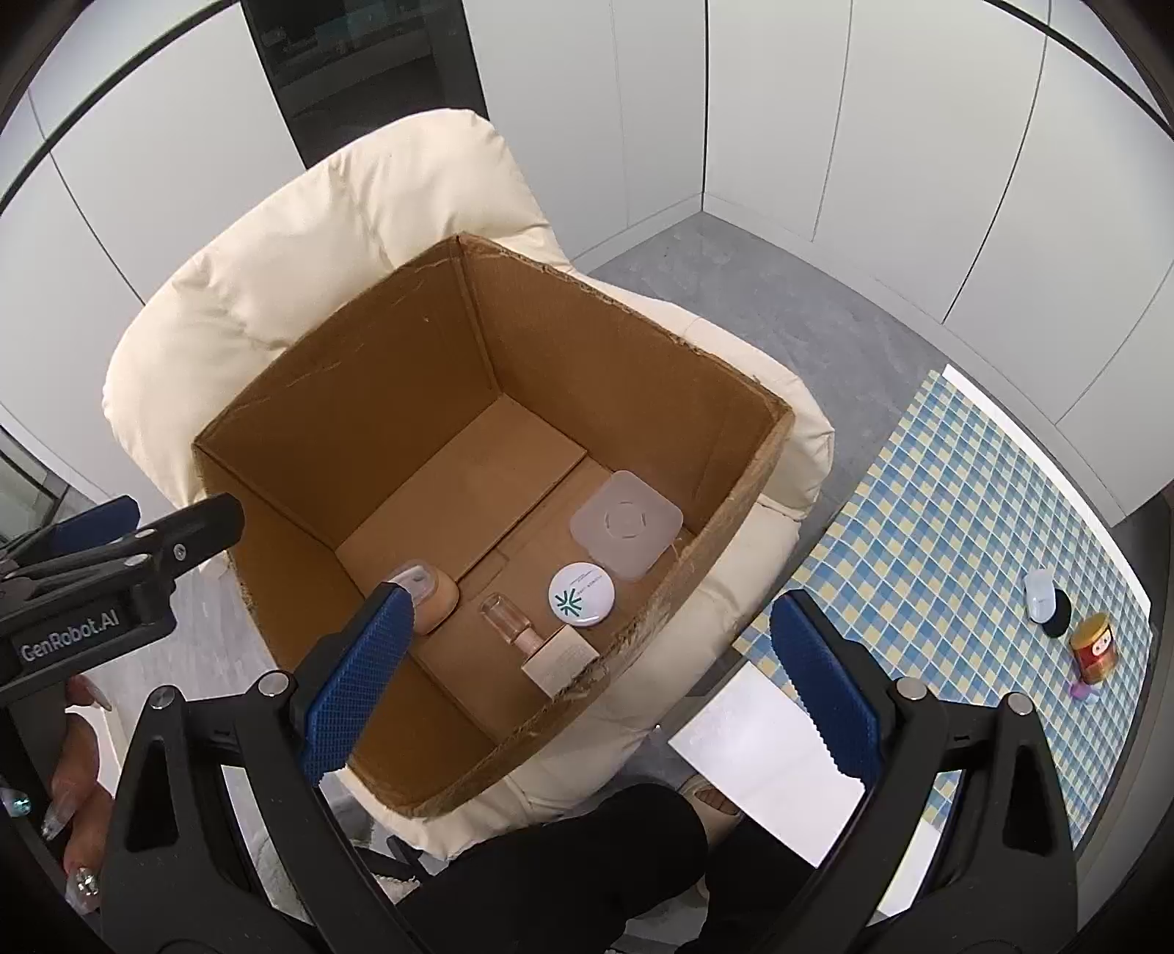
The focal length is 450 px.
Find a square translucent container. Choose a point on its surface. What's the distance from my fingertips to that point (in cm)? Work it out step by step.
Where the fingertips would meet: at (592, 589), depth ≈ 12.9 cm
Square translucent container: at (626, 525), depth ≈ 39.7 cm
Ahead = object depth - fingertip depth = 39.7 - 12.9 = 26.8 cm
Right of the fingertips ≈ 3.2 cm
Down from the fingertips ≈ 1.8 cm
Straight-line distance = √(ahead² + right² + down²) = √(26.8² + 3.2² + 1.8²) = 27.1 cm
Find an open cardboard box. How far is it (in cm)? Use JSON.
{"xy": [602, 309], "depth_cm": 28.0}
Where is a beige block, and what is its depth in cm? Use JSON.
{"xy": [560, 661], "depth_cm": 31.9}
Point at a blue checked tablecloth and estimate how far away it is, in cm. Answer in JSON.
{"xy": [954, 514], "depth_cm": 34.8}
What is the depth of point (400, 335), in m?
0.354
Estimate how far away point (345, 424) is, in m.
0.358
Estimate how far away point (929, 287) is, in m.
0.917
